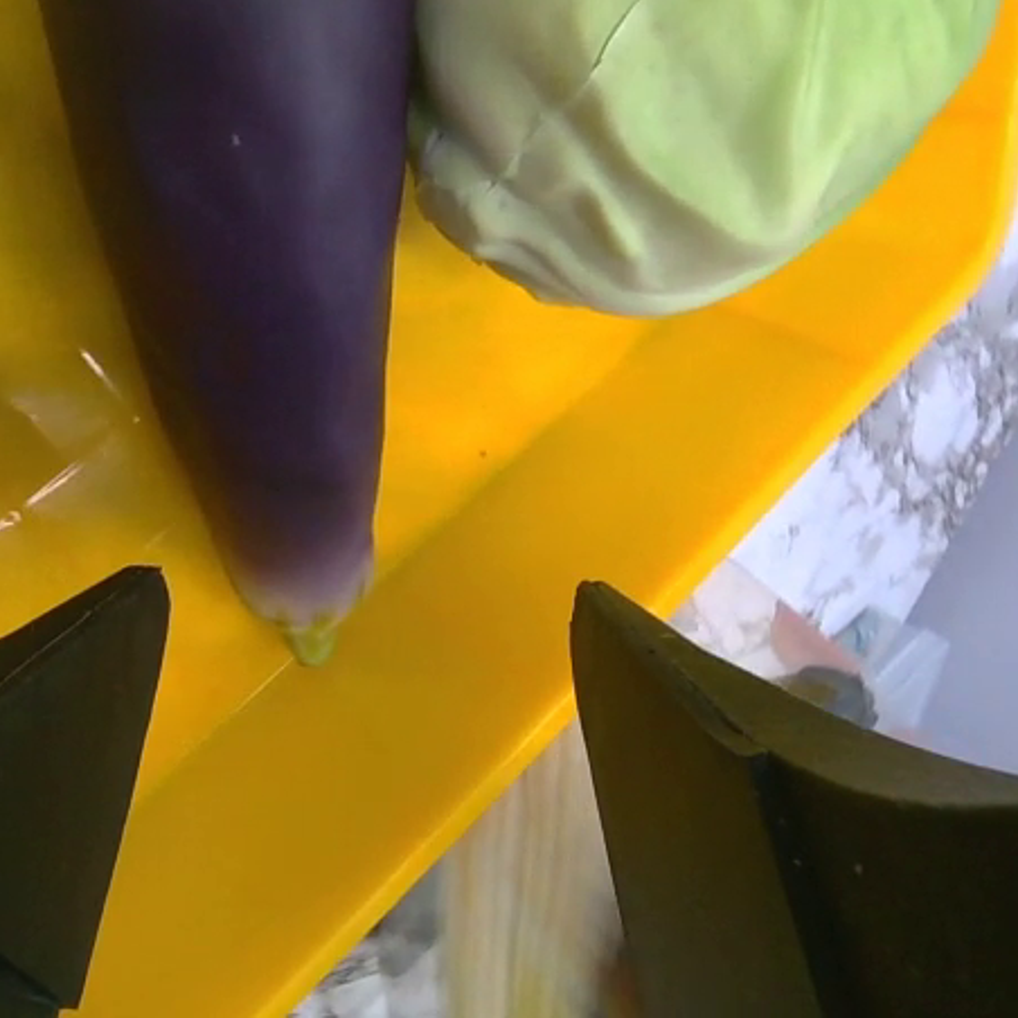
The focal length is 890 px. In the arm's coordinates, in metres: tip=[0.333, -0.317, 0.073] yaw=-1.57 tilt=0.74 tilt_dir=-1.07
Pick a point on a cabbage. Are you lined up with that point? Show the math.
Cabbage: pixel (683, 97)
Where the gripper would land, going straight down: (295, 546)
Gap right in the image ≈ 0.034 m
Gap up in the image ≈ 0.078 m
Image right, in the arm's axes = (cos(yaw), sin(yaw)) = (cos(-1.57), sin(-1.57)) = (0.001, -1.000)
Image up, in the arm's axes = (-sin(yaw), cos(yaw)) = (1.000, 0.001)
Move = gap right * image right + gap up * image up = 0.034 * (0.001, -1.000) + 0.078 * (1.000, 0.001) = (0.078, -0.034) m
Target = tip + move = (0.333, -0.317) + (0.078, -0.034) = (0.411, -0.351) m
Length of the move = sqrt(0.078^2 + (-0.034)^2) = 0.085 m
Lined up (within 0.02 m)? 0.085 >= 0.02, so no
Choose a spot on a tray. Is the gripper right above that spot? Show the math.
Tray: pixel (618, 478)
Where the gripper would land, going straight down: (295, 546)
Gap right in the image ≈ 0.098 m
Gap up in the image ≈ -0.023 m (measured parallel to the ground, though from here the point appears above the landing spot)
Image right, in the arm's axes = (cos(yaw), sin(yaw)) = (cos(-1.57), sin(-1.57)) = (0.001, -1.000)
Image up, in the arm's axes = (-sin(yaw), cos(yaw)) = (1.000, 0.001)
Move = gap right * image right + gap up * image up = 0.098 * (0.001, -1.000) + (-0.023) * (1.000, 0.001) = (-0.023, -0.098) m
Target = tip + move = (0.333, -0.317) + (-0.023, -0.098) = (0.310, -0.415) m
Length of the move = sqrt((-0.023)^2 + (-0.098)^2) = 0.101 m
Lined up (within 0.02 m)? 0.101 >= 0.02, so no
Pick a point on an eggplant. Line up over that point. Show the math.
Eggplant: pixel (248, 230)
Where the gripper would land, going straight down: (295, 546)
Gap right in the image ≈ -0.009 m
Gap up in the image ≈ 0.061 m
Image right, in the arm's axes = (cos(yaw), sin(yaw)) = (cos(-1.57), sin(-1.57)) = (0.001, -1.000)
Image up, in the arm's axes = (-sin(yaw), cos(yaw)) = (1.000, 0.001)
Move = gap right * image right + gap up * image up = -0.009 * (0.001, -1.000) + 0.061 * (1.000, 0.001) = (0.061, 0.009) m
Target = tip + move = (0.333, -0.317) + (0.061, 0.009) = (0.394, -0.308) m
Length of the move = sqrt(0.061^2 + 0.009^2) = 0.062 m
Lined up before moving (within 0.02 m)? 0.062 >= 0.02, so no
